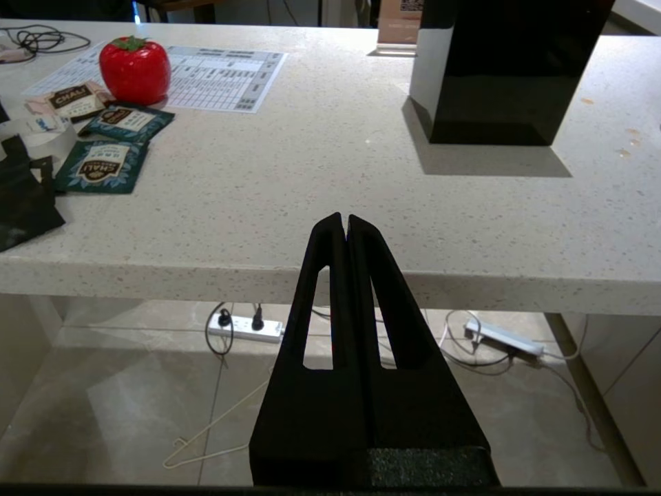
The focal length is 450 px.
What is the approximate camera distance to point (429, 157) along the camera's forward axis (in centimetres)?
47.3

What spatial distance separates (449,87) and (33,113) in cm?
46.6

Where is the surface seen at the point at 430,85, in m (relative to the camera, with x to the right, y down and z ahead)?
(0.105, -0.172, 0.483)

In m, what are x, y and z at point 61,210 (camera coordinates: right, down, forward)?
(-0.233, -0.032, 0.375)

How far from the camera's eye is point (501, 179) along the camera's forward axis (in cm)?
44.6

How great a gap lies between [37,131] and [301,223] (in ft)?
1.04

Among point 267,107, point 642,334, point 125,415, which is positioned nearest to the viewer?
point 267,107

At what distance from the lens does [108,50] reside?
0.50 m

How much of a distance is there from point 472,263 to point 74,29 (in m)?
0.79

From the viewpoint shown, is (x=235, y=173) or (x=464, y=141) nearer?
(x=235, y=173)

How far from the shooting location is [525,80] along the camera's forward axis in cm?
44.8

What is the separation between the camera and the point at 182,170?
17.02 inches

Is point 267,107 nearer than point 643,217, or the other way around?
point 643,217

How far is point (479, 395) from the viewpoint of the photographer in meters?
1.24

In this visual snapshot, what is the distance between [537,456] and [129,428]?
1.03 meters

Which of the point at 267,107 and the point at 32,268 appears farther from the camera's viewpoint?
the point at 267,107

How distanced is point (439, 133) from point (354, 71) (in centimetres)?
22.5

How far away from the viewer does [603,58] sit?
2.390ft

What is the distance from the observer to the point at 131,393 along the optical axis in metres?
1.18

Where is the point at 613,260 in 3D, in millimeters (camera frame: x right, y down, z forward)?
(222, 10, 364)

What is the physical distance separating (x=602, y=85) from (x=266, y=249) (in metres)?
0.57

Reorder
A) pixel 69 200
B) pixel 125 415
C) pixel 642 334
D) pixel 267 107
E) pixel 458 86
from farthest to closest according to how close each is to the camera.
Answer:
pixel 125 415, pixel 642 334, pixel 267 107, pixel 458 86, pixel 69 200

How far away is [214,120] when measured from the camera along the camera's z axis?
517 mm
